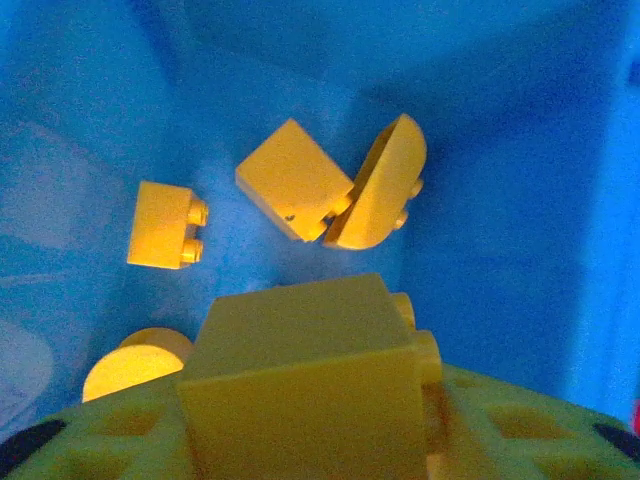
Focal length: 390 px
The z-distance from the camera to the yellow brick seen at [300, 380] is 6.1 cm.
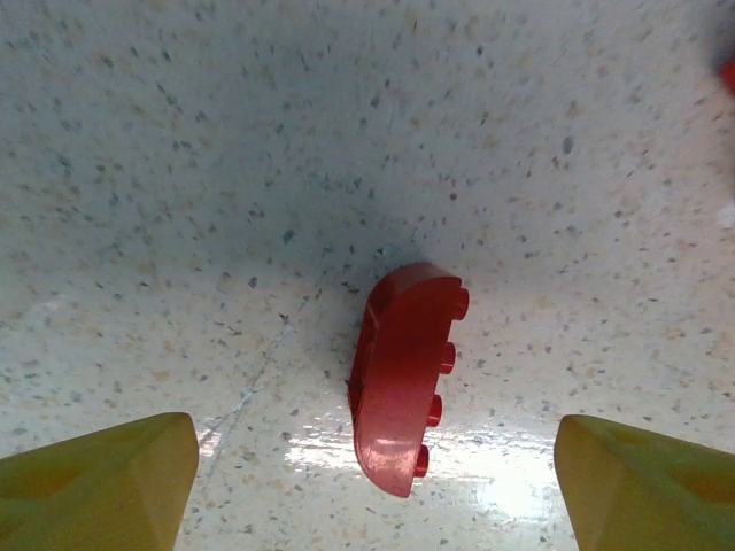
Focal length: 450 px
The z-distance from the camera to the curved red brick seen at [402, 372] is 11.9 cm.
